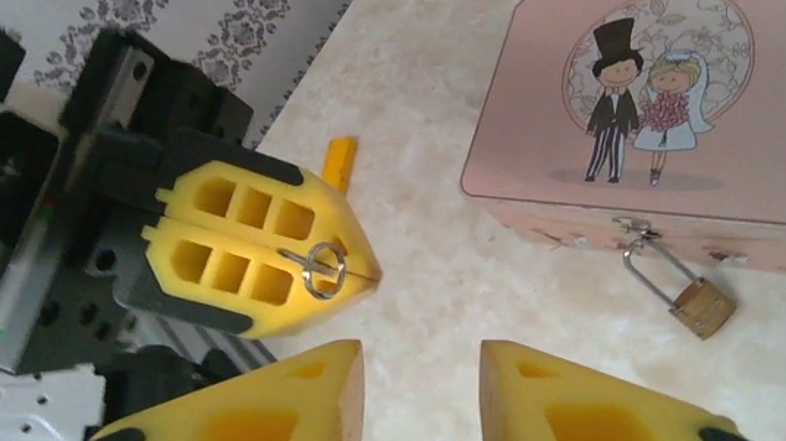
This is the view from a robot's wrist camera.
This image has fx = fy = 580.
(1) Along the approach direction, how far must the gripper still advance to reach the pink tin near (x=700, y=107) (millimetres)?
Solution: 241 mm
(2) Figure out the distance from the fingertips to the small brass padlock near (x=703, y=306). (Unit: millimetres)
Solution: 307 mm
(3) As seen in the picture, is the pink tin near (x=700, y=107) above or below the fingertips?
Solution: above
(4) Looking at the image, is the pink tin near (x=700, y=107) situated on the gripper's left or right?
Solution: right
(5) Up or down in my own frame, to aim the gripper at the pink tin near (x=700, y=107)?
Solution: down
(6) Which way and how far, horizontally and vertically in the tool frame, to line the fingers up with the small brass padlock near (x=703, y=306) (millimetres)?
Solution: right by 171 mm / down by 161 mm
